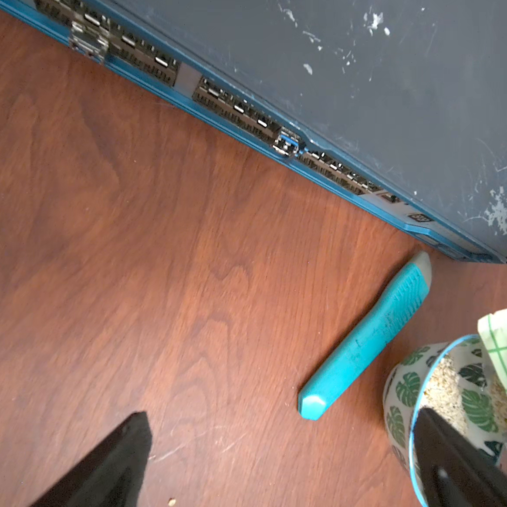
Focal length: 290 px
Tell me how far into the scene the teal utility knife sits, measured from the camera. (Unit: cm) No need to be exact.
24
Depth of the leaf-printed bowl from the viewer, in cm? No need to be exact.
21
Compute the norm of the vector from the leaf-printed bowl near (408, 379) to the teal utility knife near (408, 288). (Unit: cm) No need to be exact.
6
